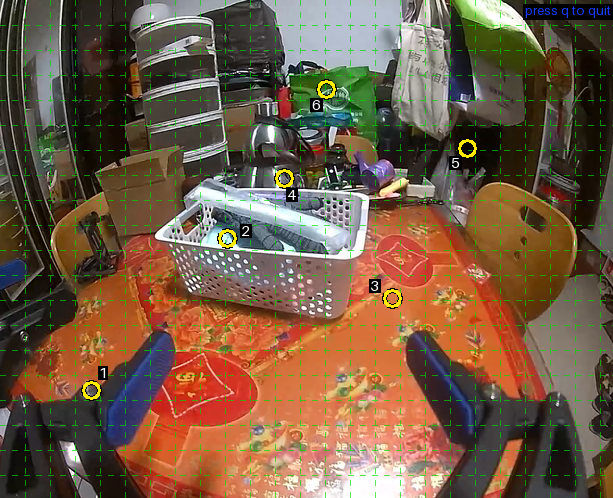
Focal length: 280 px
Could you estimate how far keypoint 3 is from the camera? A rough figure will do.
42 centimetres

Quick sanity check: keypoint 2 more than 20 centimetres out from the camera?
Yes

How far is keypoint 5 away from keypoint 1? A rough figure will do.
110 centimetres

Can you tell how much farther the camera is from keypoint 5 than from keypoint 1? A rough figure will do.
78 centimetres

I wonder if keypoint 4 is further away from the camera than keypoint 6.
No

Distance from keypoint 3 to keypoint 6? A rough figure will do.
101 centimetres

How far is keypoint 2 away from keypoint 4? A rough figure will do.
26 centimetres

